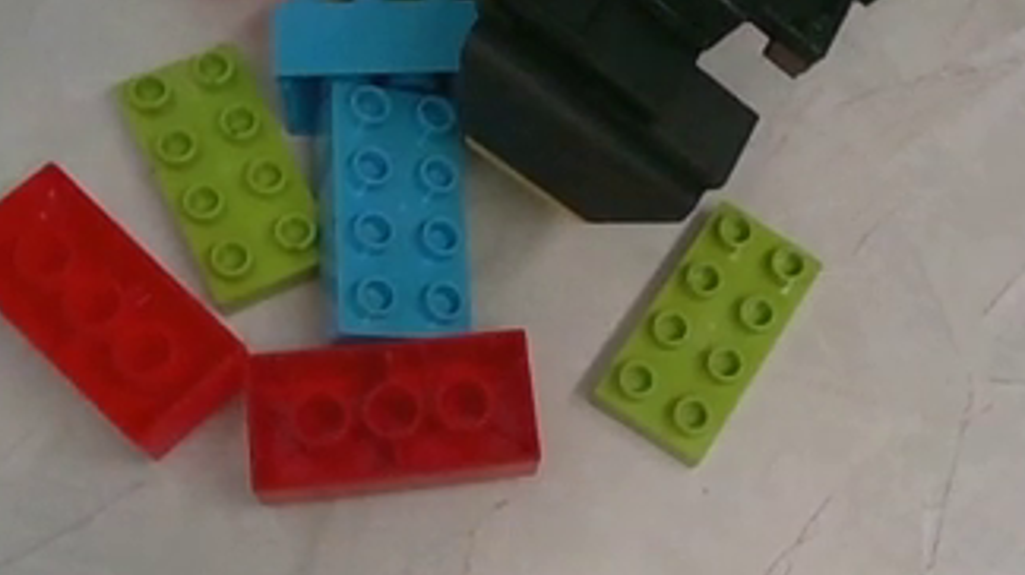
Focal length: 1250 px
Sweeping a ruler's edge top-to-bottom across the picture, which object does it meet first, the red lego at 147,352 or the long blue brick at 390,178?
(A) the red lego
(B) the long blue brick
(B)

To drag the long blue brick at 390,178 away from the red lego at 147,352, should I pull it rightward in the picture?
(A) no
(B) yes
(B)

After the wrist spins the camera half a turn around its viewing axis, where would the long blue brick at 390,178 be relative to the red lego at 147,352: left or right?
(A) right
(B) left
(B)

